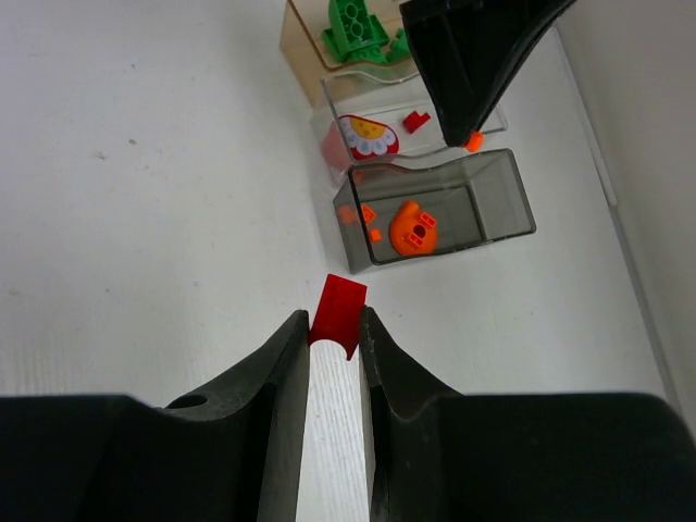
[request] Which one is closer up, point (494, 433) or point (99, 194)?
a. point (99, 194)
b. point (494, 433)
[reply] b.
[request] What's the z-distance of point (378, 300) from the camera?
a. 25.5 centimeters
b. 38.7 centimeters
[reply] b.
[request] farther from camera: point (504, 367) or point (581, 77)?
a. point (581, 77)
b. point (504, 367)
[reply] a.
[request] please estimate depth for point (177, 147)
a. 36.1 centimeters
b. 78.4 centimeters
c. 170.3 centimeters
[reply] a.
[request] Depth estimate for point (203, 218), please.
a. 89.3 centimeters
b. 35.6 centimeters
c. 56.4 centimeters
[reply] b.
[request] Give the 3D distance separating point (581, 77) and point (504, 367).
a. 37.5 centimeters
b. 18.1 centimeters
c. 77.5 centimeters
[reply] a.
